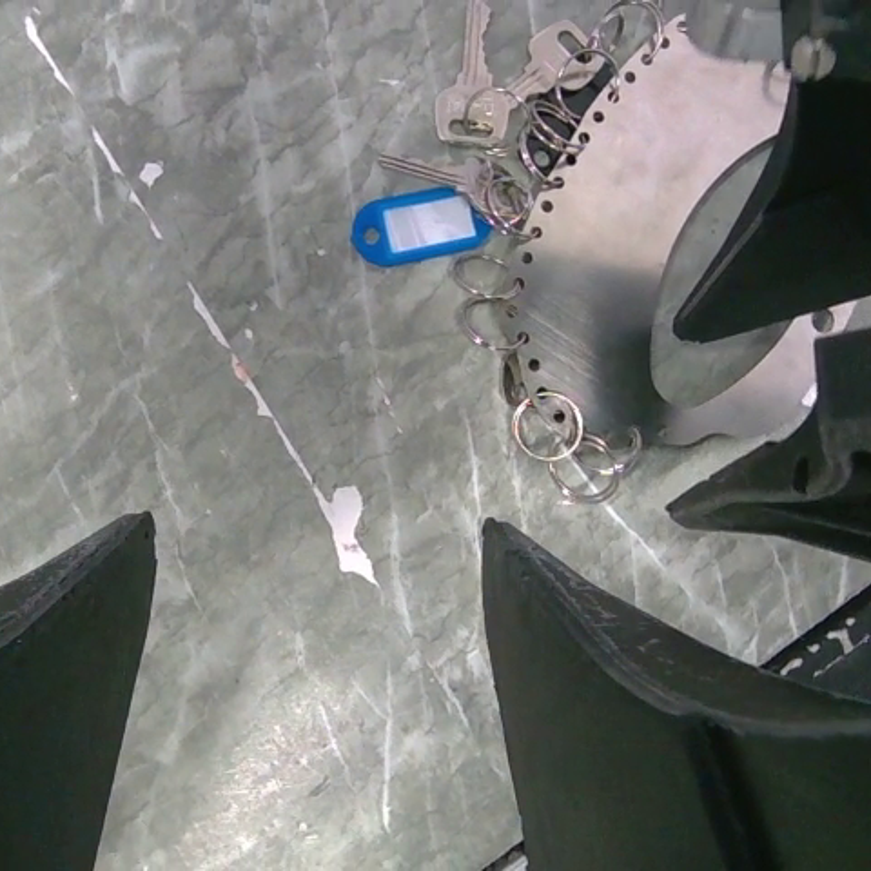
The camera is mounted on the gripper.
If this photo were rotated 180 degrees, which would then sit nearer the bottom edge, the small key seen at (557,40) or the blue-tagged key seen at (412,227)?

the small key

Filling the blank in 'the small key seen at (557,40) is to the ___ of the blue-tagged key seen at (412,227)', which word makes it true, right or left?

right

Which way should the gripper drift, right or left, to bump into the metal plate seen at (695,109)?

right

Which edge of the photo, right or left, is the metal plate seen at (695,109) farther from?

left

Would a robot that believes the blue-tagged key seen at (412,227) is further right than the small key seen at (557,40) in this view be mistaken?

yes

